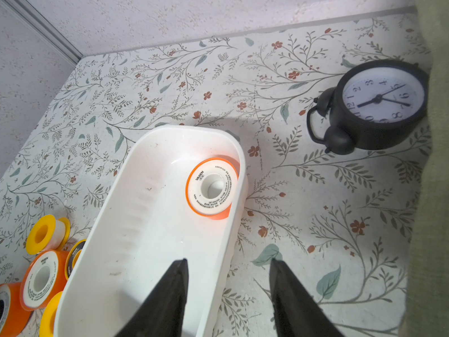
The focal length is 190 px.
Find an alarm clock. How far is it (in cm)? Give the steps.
Location: (375, 104)
Edges: (362, 63), (374, 149)
Size in the image = √((374 - 362)² + (149 - 63)²) = 87 px
Real size ≈ 9.4 cm
Depth = focal length · real size / size in the image = 190 · 9.4 / 87 = 20.5 cm
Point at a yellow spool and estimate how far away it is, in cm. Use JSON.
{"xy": [42, 233], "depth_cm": 31.8}
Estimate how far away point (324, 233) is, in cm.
20.2
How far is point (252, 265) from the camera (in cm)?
21.1
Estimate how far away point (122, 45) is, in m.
0.544
